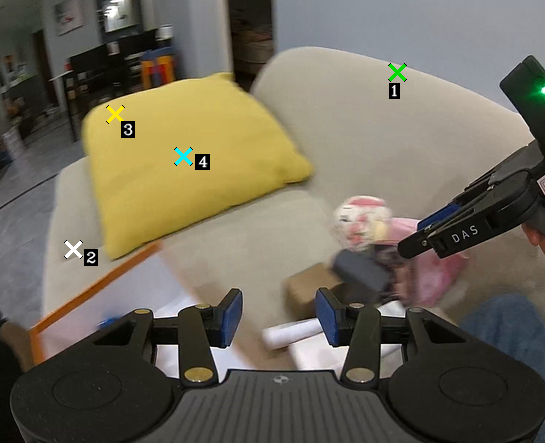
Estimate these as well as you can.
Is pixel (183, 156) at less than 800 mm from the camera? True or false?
true
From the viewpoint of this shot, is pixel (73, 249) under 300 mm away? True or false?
false
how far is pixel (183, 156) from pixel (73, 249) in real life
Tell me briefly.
Straight-line distance, pixel (73, 249) to pixel (183, 156): 325 mm.
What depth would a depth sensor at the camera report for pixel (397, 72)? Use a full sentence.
The z-distance from the camera to pixel (397, 72) is 347 mm.
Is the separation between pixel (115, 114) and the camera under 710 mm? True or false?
true
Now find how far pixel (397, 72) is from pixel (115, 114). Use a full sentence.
The 3D distance between pixel (115, 114) and pixel (397, 72) comes to 531 mm.
